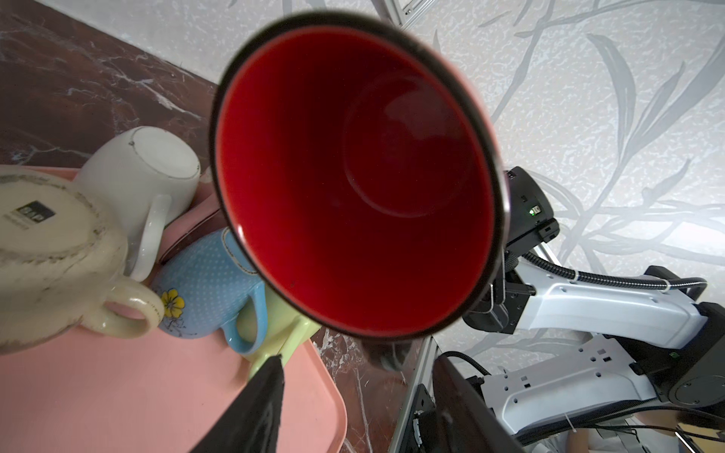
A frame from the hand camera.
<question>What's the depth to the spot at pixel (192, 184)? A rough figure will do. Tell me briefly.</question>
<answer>Close to 23 cm.</answer>
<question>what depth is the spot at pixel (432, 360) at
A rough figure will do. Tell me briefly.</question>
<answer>Roughly 67 cm.</answer>
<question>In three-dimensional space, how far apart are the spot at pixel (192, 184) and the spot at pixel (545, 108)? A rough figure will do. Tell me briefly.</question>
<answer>Close to 75 cm.</answer>
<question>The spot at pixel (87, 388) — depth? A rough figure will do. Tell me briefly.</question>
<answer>Roughly 18 cm.</answer>
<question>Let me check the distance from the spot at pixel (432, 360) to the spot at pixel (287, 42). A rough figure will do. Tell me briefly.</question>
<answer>Just about 75 cm.</answer>
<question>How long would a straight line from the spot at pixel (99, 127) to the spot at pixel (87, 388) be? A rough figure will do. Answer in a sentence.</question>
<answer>That's roughly 26 cm.</answer>
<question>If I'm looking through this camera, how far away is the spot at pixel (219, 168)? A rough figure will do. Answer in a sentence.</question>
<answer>The depth is 8 cm.</answer>
